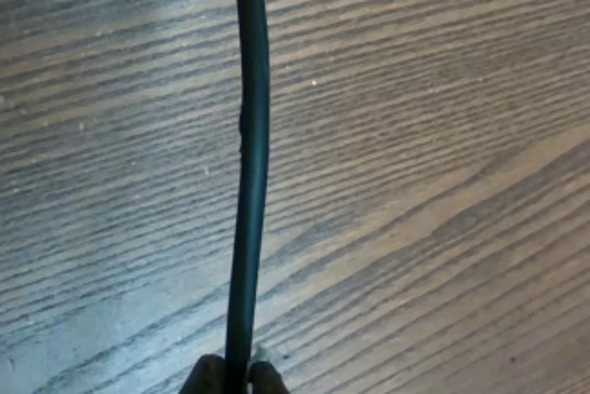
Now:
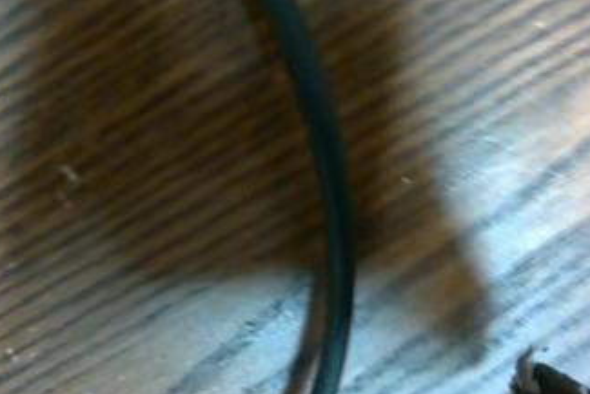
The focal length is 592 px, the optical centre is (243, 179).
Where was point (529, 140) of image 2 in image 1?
[389, 204]
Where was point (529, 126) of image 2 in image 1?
[390, 198]
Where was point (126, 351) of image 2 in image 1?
[193, 268]
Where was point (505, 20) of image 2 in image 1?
[391, 151]
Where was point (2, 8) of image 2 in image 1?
[209, 92]
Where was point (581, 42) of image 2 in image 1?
[415, 168]
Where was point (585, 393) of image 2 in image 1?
on the gripper
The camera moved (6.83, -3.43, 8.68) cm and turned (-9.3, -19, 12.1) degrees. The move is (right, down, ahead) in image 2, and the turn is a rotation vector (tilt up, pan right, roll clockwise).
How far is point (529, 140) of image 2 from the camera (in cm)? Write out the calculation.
In image 1: (389, 204)
Lens distortion: small
With the camera's turn undone = (389, 204) rotated by (9.3, 19, -12.1) degrees = (619, 44)
Disparity in y = 44 - 140 = -96 px
Pixels from centre = 44 - 179 = -135 px
Depth = (focal length * move down - pixels from centre * move ahead) / disparity = (592 * (-3.43) - (-135) * 8.68) / (-96) = (-2030.56 - (-1171.8)) / (-96) = -858.76 / (-96) = 8.9 cm
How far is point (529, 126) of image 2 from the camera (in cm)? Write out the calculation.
In image 1: (390, 198)
Lens distortion: small
With the camera's turn undone = (390, 198) rotated by (9.3, 19, -12.1) degrees = (619, 36)
Disparity in x = 619 - 529 = 90 px
Pixels from centre = 619 - 243 = 376 px
Depth = (focal length * move right - pixels from centre * move ahead) / disparity = (592 * 6.83 - 376 * 8.68) / 90 = (4043.36 - 3263.68) / 90 = 779.68 / 90 = 8.7 cm
